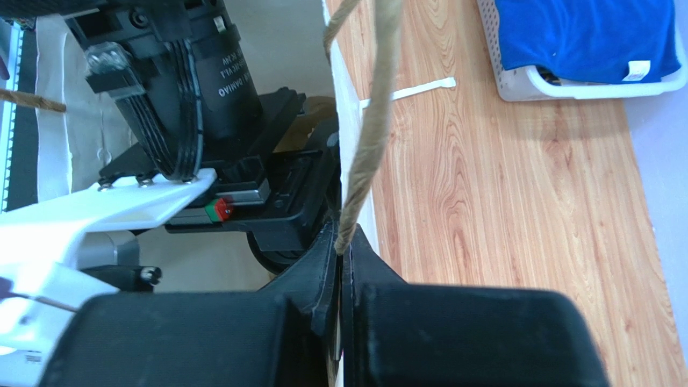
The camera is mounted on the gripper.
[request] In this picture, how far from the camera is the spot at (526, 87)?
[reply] Approximately 45 cm.
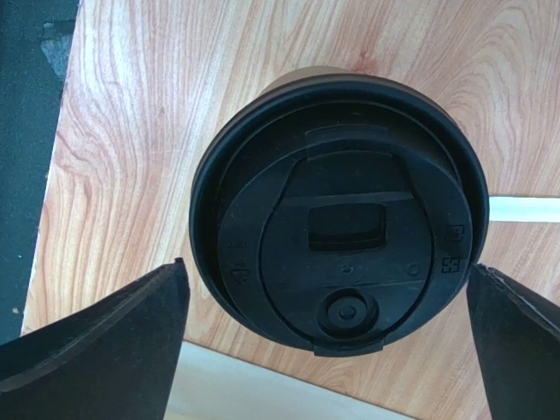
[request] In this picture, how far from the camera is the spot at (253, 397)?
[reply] Approximately 29 cm.
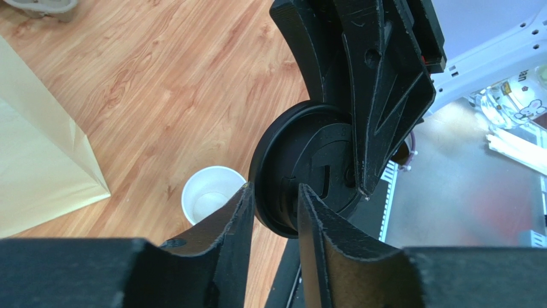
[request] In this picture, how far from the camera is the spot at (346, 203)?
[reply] Approximately 18 cm.
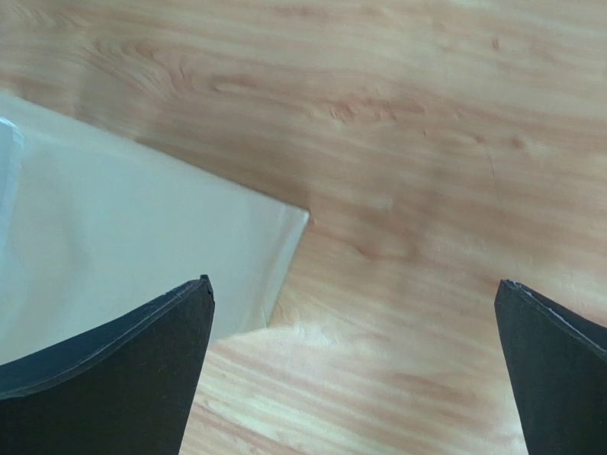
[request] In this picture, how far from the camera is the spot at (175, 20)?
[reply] Approximately 51 cm.
